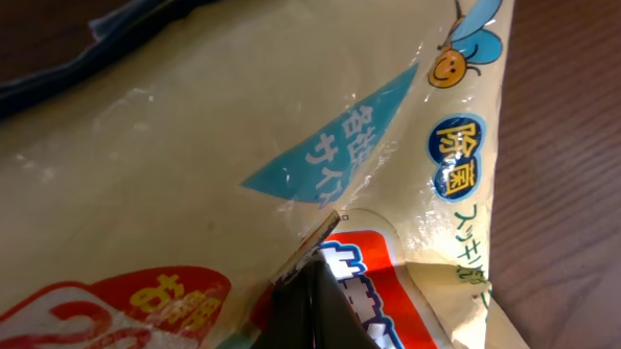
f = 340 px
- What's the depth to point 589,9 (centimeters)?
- 11.7 cm
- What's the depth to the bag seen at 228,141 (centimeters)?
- 9.1 cm
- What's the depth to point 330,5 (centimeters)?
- 9.0 cm
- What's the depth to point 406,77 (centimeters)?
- 9.9 cm
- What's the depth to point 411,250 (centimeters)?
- 11.3 cm
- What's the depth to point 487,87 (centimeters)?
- 10.7 cm
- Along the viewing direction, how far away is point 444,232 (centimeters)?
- 11.3 cm
